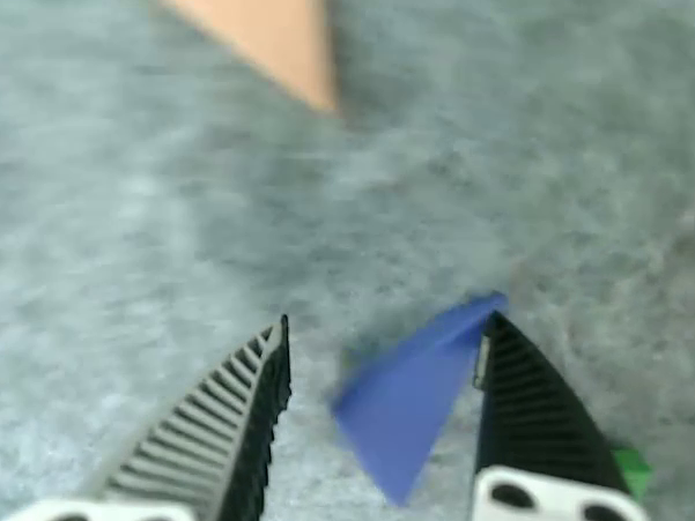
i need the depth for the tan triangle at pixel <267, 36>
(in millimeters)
92 mm
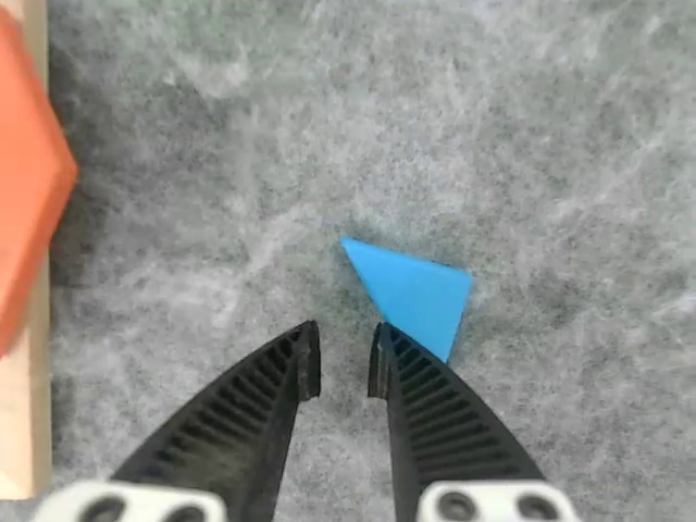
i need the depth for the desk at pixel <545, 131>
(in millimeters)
123 mm
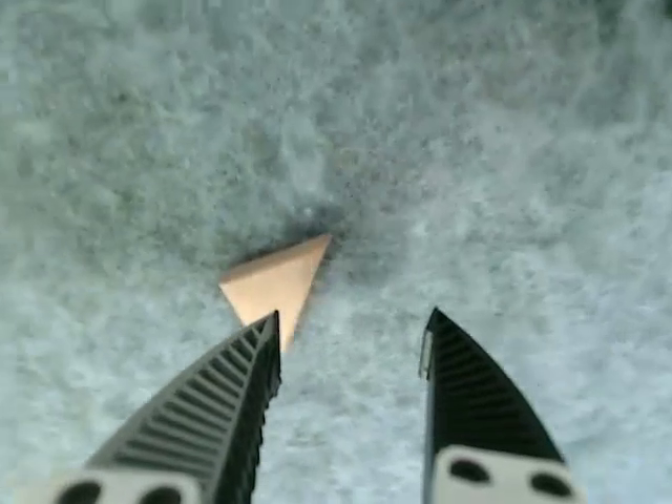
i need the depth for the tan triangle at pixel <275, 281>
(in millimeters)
139 mm
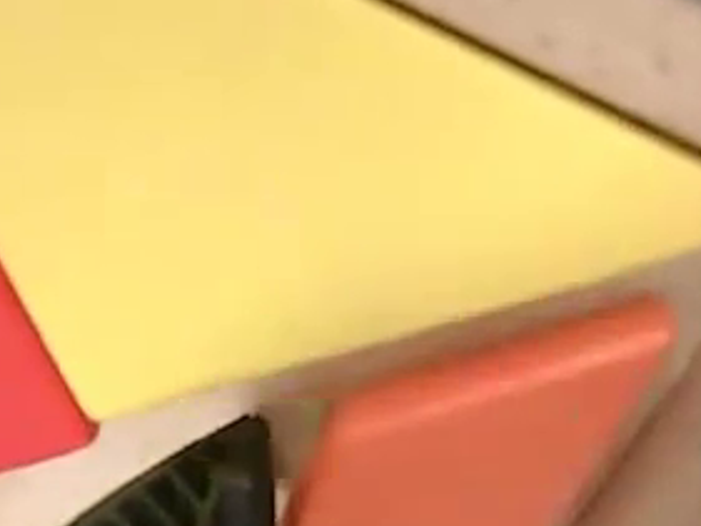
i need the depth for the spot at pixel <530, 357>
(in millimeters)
111 mm
